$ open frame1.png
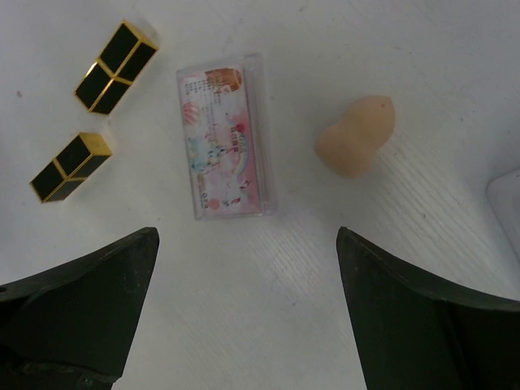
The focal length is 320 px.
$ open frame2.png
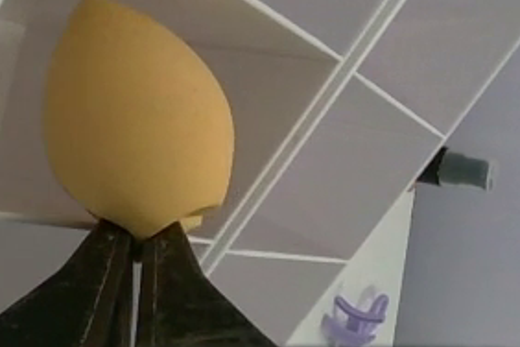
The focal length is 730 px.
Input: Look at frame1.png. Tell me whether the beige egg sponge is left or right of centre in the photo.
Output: right
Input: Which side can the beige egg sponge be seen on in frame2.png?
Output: left
